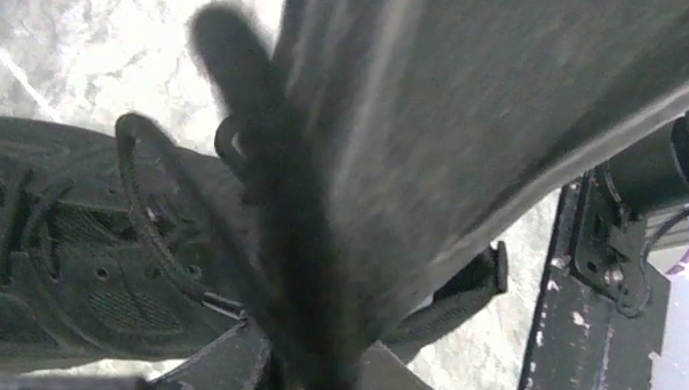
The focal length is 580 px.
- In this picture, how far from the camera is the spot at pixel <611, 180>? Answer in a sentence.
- The range from the camera to the spot at pixel <611, 180> is 17.2 inches.
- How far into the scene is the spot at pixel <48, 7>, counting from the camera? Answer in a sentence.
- In this image, the depth of the spot at pixel <48, 7> is roughly 11.1 inches.
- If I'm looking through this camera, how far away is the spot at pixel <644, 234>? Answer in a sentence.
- The spot at pixel <644, 234> appears at a camera distance of 17.6 inches.
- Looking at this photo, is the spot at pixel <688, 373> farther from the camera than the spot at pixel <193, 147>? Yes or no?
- Yes
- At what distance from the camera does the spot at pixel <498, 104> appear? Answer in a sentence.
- From the viewpoint of this photo, the spot at pixel <498, 104> is 2.0 inches away.
